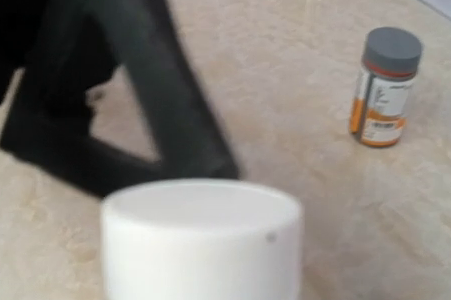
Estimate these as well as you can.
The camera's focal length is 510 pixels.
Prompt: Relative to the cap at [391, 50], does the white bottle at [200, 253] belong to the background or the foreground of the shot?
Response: the foreground

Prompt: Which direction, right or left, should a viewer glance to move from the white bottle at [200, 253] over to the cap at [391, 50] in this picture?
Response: right

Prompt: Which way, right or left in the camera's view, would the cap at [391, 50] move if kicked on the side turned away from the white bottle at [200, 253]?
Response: left

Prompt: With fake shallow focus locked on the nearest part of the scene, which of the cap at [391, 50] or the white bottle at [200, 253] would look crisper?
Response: the white bottle

